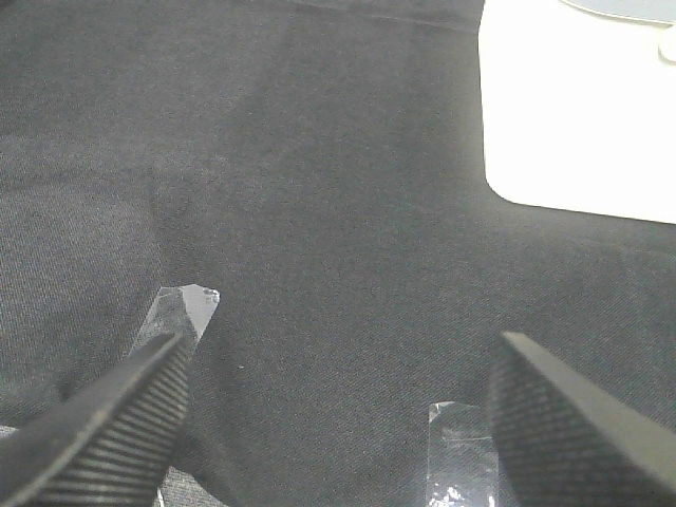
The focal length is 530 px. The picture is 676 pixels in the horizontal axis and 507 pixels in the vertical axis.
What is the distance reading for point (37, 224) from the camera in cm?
43.7

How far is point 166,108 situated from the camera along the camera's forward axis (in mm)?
524

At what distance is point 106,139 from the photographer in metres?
0.50

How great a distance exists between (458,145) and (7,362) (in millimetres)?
405

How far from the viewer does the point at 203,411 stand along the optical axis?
0.35 meters

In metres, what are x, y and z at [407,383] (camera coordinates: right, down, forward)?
(0.047, 0.101, 0.361)

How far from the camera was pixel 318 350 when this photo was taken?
375 mm

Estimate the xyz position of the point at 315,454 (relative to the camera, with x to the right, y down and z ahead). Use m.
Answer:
(-0.014, 0.138, 0.334)

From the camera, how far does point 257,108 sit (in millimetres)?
527

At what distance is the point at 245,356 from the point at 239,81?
306 mm

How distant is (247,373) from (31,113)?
35.1cm

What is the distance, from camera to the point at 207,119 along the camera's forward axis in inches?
20.29

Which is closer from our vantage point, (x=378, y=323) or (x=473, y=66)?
(x=378, y=323)

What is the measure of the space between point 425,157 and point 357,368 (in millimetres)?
215

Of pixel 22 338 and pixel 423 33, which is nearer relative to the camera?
pixel 22 338

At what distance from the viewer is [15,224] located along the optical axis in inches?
17.20

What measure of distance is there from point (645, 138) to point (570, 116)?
5.6 centimetres

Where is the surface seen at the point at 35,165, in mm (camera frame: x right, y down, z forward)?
(-270, -62, 476)

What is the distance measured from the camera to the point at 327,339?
14.96 inches

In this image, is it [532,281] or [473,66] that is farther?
[473,66]

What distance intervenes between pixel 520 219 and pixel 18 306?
0.40 m
